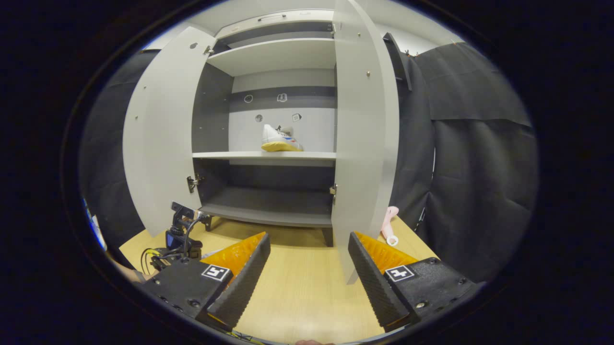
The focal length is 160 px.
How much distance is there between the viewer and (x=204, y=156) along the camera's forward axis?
1.270 ft

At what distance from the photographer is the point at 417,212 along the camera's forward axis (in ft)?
2.808

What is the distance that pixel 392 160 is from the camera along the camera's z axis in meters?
0.113

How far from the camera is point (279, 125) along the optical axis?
616mm

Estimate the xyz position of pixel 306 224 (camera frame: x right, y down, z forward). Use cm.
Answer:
(-0.5, 14.6, 39.2)

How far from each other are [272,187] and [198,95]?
0.534m

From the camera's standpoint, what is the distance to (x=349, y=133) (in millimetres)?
234

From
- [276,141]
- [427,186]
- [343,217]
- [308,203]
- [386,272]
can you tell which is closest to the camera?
[386,272]

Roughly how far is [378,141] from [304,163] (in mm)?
516

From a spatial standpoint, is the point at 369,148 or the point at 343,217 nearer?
the point at 369,148

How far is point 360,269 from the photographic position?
3.84 inches

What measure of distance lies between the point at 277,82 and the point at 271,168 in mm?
450

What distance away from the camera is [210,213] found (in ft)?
1.335

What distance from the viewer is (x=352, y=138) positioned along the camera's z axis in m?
0.215

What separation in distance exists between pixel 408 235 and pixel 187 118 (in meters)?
0.933

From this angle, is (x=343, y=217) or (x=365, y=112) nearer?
(x=365, y=112)

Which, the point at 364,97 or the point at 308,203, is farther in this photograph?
the point at 308,203

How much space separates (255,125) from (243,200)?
0.373m

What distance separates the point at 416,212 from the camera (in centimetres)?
85.7

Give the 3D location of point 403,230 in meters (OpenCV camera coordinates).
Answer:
(0.399, 0.257, 0.518)

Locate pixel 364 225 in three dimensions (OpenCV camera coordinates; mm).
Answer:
(62, 61, 151)

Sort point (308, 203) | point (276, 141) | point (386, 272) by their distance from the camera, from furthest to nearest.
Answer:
point (308, 203), point (276, 141), point (386, 272)

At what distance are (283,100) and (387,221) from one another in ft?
2.337
